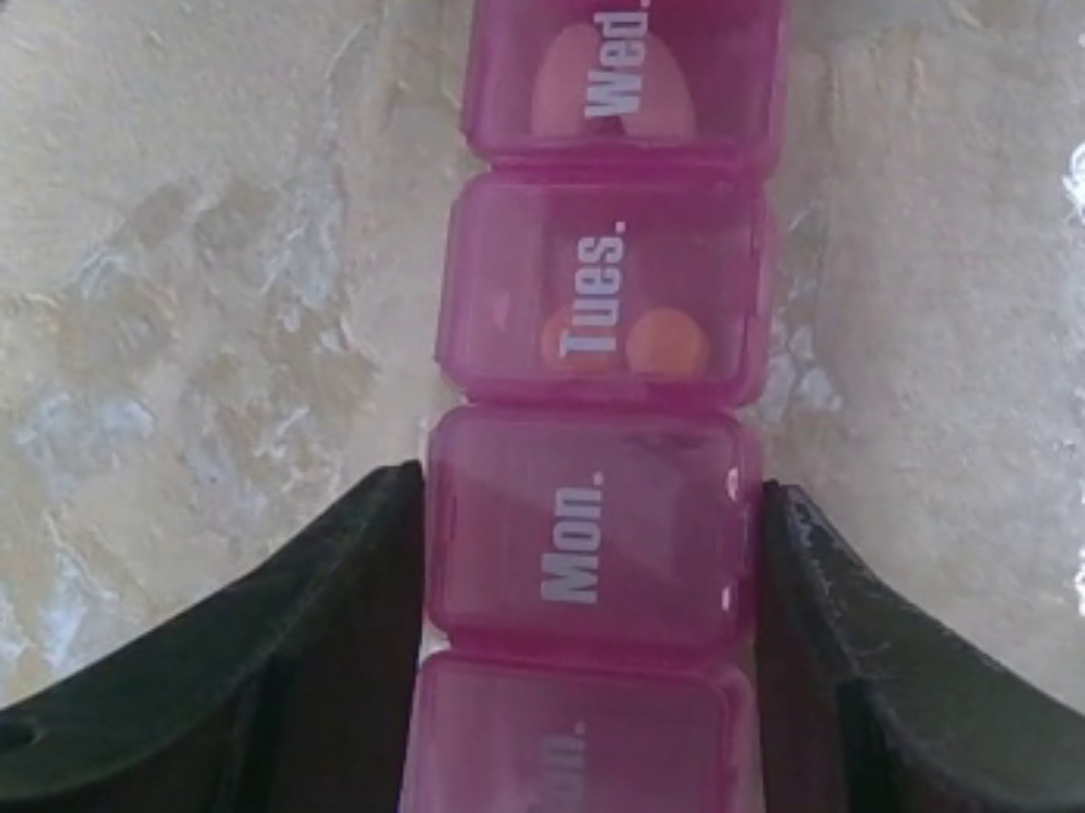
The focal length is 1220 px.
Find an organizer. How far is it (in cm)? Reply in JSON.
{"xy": [586, 711], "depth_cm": 13.6}
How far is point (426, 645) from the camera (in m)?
0.146
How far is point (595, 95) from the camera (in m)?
0.150
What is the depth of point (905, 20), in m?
0.174
